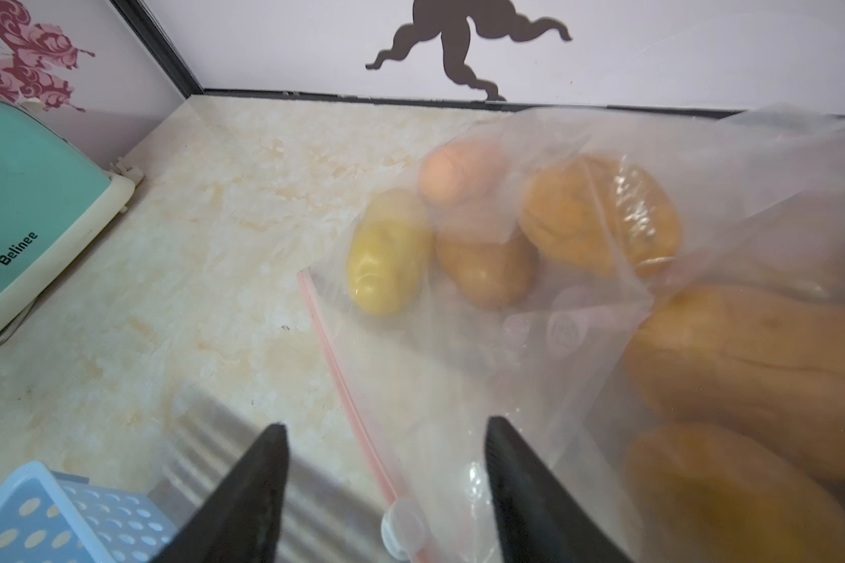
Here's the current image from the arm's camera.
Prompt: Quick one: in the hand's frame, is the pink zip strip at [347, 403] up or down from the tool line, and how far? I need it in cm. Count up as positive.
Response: -11.5

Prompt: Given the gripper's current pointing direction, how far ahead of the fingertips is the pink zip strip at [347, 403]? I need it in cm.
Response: 11.0

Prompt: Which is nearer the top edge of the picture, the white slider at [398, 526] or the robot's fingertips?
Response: the robot's fingertips

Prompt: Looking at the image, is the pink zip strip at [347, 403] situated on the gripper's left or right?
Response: left

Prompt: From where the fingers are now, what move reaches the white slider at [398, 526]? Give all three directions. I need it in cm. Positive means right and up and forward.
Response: [0.6, -12.8, 4.3]

